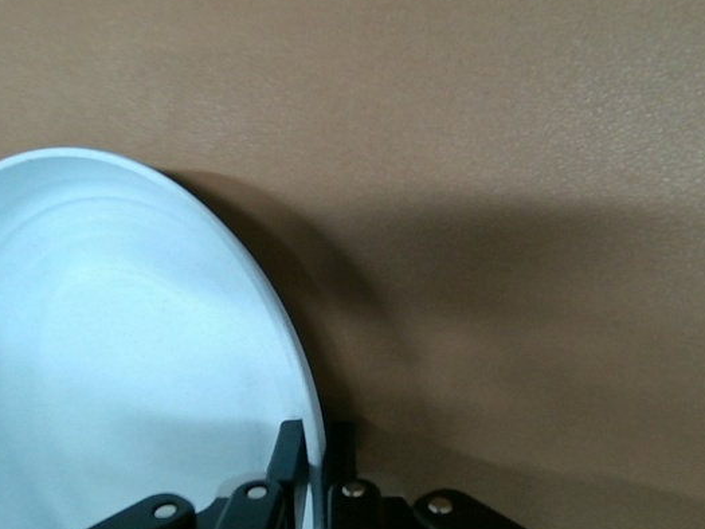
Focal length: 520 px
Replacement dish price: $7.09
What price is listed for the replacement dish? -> The replacement dish is listed at $7.09.
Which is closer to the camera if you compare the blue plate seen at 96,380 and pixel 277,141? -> Pixel 277,141, I think.
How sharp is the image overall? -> Somewhat soft and grainy
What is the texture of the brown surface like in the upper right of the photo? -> It has a fine, pebbly grain that catches the light.
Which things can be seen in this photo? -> A pale round dish, a black gripper with metal fasteners, and a brown surface with shadows on it are in view.
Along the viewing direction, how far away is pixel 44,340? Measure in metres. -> I'd estimate 0.201 meters.
